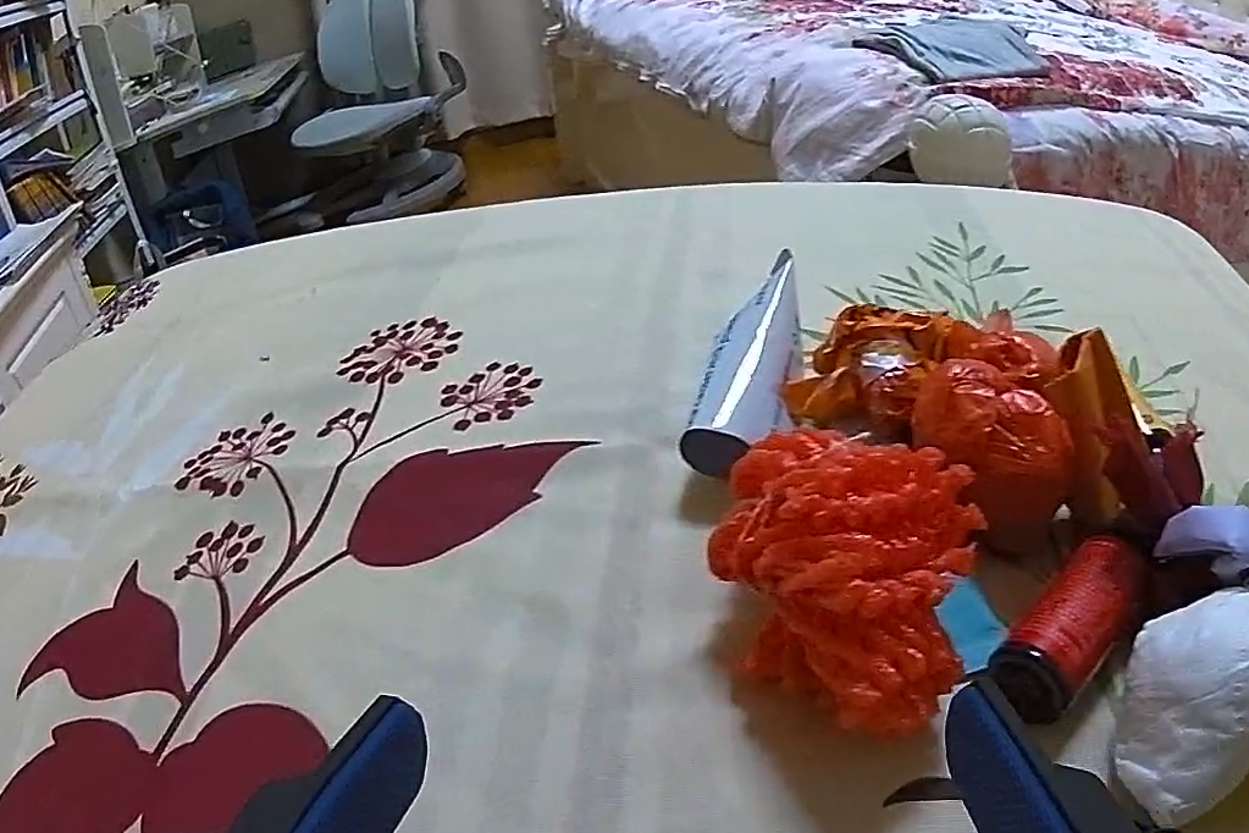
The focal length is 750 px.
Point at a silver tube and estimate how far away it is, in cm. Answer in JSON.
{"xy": [747, 378], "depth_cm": 22.2}
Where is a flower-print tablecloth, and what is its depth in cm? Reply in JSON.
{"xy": [552, 536], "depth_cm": 21.9}
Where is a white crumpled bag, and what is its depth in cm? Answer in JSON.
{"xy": [1211, 701], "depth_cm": 12.3}
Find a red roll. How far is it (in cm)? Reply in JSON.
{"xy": [1077, 628], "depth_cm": 15.3}
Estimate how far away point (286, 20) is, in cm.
201.6
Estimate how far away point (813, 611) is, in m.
0.149
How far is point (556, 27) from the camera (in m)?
1.760
